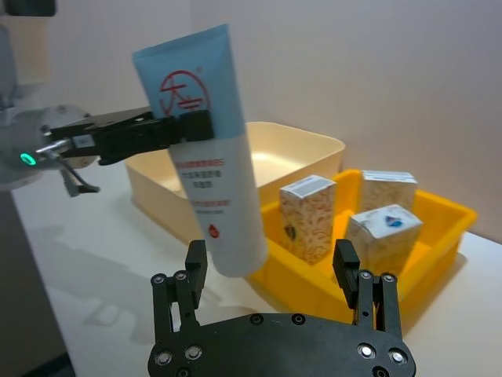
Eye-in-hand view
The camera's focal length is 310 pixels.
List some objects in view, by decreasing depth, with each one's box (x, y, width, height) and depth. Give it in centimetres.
1. beige plastic bin: [126, 122, 219, 121], 68.3 cm
2. small patterned box: [358, 170, 59, 43], 37.1 cm
3. small patterned box: [280, 175, 56, 89], 33.6 cm
4. yellow plastic bin: [253, 170, 224, 152], 28.2 cm
5. small patterned box: [346, 204, 76, 71], 26.9 cm

